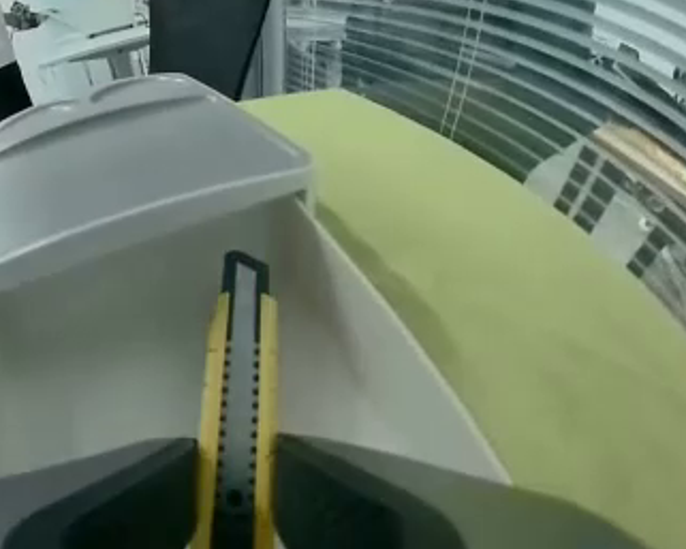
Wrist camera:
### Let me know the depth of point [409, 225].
27.0 cm

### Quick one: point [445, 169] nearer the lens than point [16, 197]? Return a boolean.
false

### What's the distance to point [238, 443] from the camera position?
9.9 cm

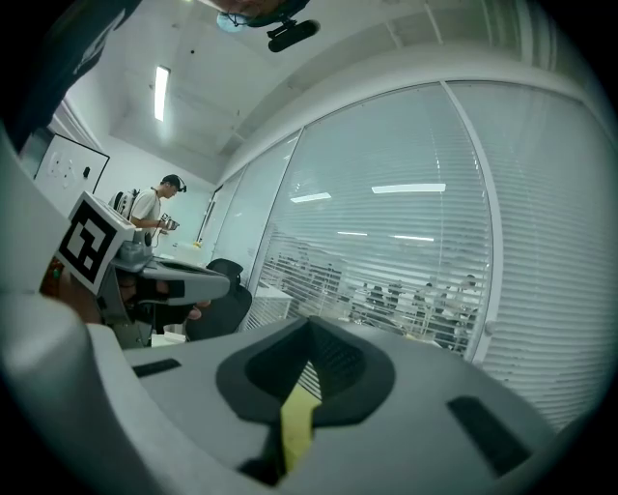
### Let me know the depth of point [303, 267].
64.4 cm

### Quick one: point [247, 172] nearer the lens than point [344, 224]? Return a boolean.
false

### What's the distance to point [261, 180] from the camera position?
121.8 cm

